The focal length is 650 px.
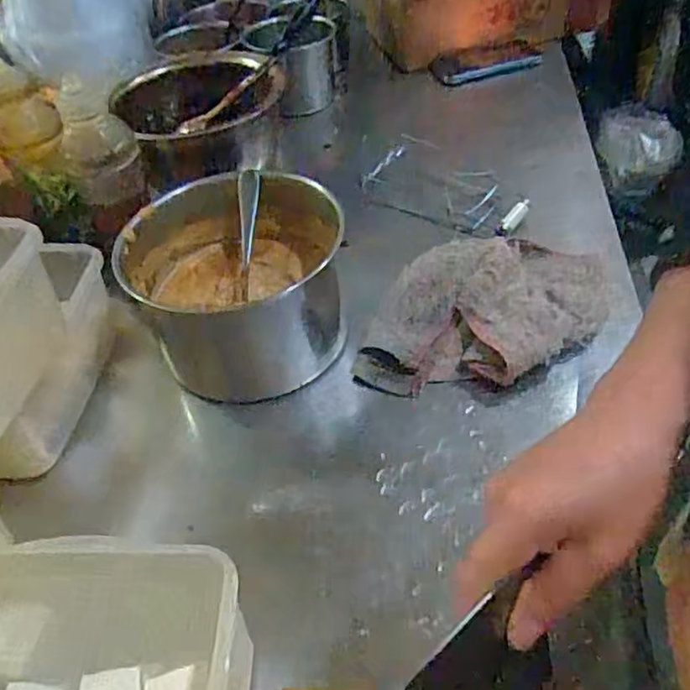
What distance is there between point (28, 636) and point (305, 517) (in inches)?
7.58

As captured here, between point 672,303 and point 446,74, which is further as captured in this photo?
point 446,74

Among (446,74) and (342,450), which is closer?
(342,450)

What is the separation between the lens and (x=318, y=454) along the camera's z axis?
530 mm

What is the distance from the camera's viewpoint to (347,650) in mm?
419

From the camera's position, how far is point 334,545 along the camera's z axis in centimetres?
47.2

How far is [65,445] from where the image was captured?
55.5cm

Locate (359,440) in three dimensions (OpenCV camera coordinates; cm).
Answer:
(1.2, 7.9, 53.8)

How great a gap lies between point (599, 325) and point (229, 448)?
34.6 cm

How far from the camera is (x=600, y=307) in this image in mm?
605

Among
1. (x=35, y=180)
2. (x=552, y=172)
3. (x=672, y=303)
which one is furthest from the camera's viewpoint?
(x=552, y=172)

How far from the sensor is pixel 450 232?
72.5 centimetres

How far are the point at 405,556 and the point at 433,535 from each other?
2.6 centimetres

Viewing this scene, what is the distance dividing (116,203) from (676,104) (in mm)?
882

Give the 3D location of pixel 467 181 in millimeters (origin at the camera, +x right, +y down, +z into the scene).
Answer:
(143, -190, 758)

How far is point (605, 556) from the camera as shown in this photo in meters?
0.265

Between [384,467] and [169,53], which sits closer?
[384,467]

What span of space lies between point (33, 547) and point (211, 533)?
0.441 feet

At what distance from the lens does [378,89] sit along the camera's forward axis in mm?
1046

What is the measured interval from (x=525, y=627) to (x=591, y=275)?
0.435 m

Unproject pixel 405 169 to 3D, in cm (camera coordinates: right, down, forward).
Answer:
(7.2, -20.9, 77.2)

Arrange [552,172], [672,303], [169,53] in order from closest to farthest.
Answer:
[672,303], [552,172], [169,53]

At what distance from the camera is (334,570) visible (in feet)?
1.503
